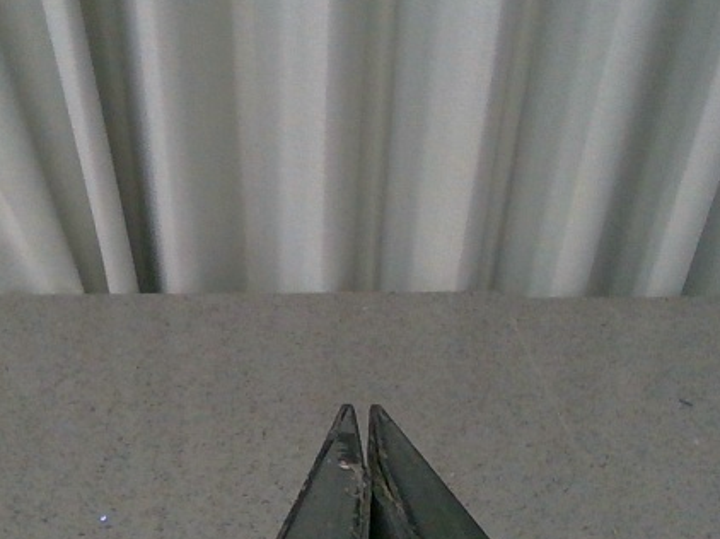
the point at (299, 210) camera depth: 64.1 cm
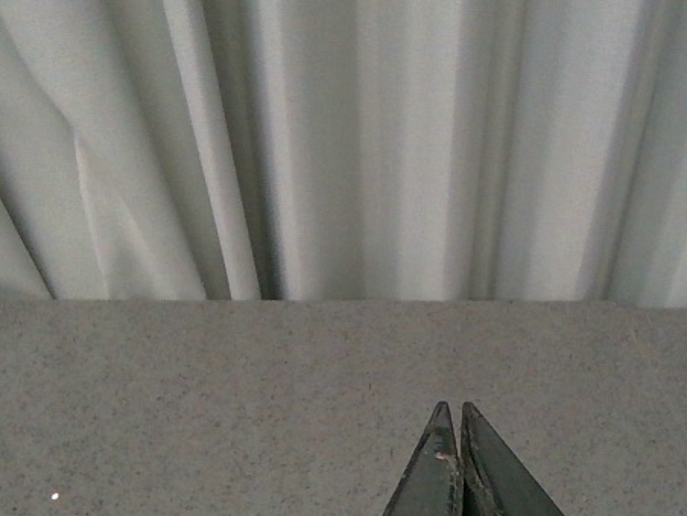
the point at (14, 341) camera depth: 56.9 cm
